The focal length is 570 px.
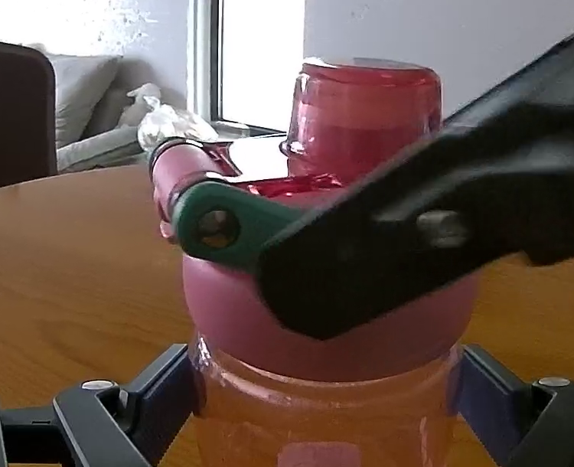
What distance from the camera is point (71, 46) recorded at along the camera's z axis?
7.478 ft

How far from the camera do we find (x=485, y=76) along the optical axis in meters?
1.27

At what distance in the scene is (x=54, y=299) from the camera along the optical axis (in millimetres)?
401

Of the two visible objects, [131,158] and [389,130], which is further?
[131,158]

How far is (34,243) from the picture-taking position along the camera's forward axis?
48.8 centimetres

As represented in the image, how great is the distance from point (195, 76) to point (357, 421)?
1.89m

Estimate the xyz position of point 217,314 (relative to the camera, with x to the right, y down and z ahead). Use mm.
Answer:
(-15, 17, 120)

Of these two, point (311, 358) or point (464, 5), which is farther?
point (464, 5)

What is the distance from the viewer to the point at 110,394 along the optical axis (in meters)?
0.11

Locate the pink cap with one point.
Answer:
(325, 337)

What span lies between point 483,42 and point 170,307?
1.13 m

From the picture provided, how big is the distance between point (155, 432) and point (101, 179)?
574 mm

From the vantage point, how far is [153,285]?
1.397ft

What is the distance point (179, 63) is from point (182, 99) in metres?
0.12

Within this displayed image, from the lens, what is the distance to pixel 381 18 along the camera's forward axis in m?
1.39

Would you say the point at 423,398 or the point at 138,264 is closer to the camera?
the point at 423,398

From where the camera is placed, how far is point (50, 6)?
91.16 inches

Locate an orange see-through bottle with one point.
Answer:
(325, 453)

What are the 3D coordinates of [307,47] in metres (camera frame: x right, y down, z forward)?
(0.053, -0.529, 1.562)
